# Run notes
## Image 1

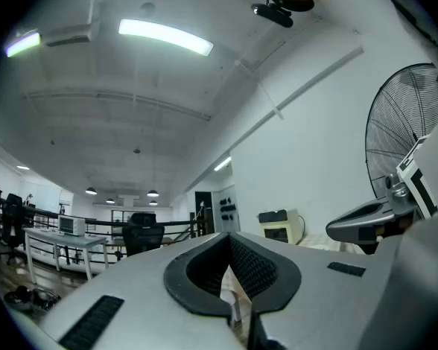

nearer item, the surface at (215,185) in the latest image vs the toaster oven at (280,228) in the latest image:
the toaster oven at (280,228) in the latest image
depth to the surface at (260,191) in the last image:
1.28 m
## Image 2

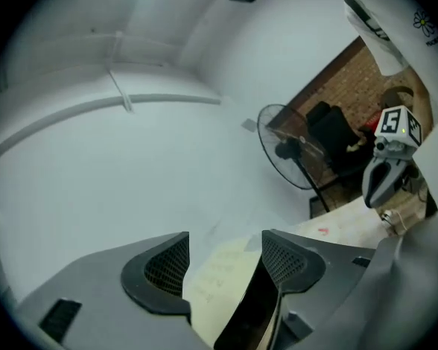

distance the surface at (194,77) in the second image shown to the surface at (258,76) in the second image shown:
1.04 m
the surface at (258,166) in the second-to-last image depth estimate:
1.34 m
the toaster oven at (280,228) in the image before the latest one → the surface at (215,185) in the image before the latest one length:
4.60 m
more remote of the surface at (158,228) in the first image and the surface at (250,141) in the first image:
the surface at (250,141) in the first image
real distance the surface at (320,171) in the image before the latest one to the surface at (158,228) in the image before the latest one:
1.78 m
